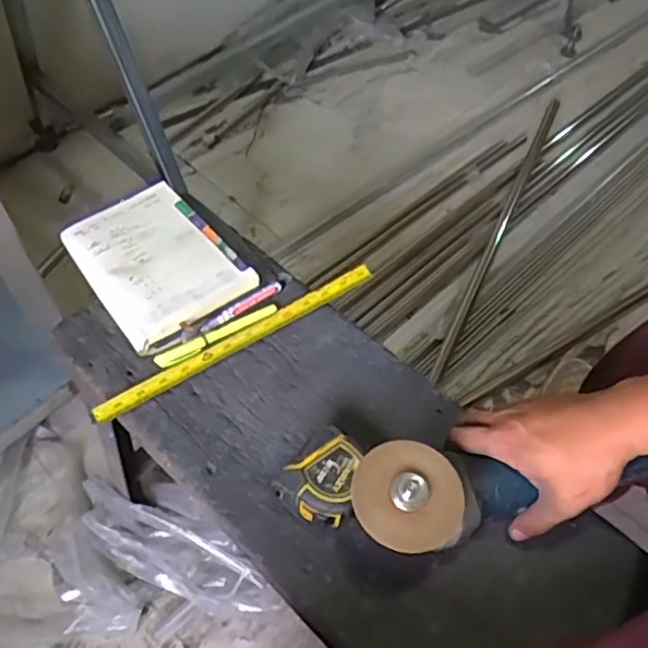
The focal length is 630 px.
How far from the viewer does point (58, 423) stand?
41.04 inches

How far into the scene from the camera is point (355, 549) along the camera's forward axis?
22.18 inches

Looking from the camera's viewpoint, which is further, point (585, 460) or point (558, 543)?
point (558, 543)

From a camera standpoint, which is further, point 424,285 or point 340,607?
point 424,285

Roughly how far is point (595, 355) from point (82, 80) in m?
1.049

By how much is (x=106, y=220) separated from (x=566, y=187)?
40.29 inches

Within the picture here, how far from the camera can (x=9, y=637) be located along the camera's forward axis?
34.53 inches

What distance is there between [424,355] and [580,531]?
0.586m

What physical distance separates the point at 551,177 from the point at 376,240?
16.82 inches

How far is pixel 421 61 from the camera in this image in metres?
1.629

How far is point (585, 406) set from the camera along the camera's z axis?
519 mm

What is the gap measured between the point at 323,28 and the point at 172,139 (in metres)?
0.444

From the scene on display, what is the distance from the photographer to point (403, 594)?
0.543 m

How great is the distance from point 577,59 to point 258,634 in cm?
145.0

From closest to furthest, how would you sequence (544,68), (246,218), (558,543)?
(558,543) < (246,218) < (544,68)

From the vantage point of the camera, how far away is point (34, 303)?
0.770 metres

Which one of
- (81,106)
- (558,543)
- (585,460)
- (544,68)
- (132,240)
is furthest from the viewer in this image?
(544,68)

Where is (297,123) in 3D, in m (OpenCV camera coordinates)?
(-0.062, -0.465, 1.474)

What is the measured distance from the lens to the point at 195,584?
0.899 meters

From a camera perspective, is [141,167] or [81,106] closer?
[141,167]

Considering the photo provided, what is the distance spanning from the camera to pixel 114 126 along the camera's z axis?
1089mm

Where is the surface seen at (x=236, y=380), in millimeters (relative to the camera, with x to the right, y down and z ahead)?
(-92, 59, 663)

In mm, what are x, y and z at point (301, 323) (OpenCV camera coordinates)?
(-25, -1, 700)
